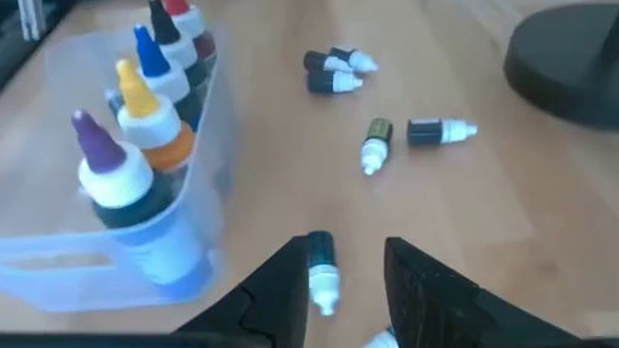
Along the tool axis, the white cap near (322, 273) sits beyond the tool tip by 90 millimeters.
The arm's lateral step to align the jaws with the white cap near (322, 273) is 5 millimeters left.
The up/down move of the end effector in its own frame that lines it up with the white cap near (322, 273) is 59 millimeters down.
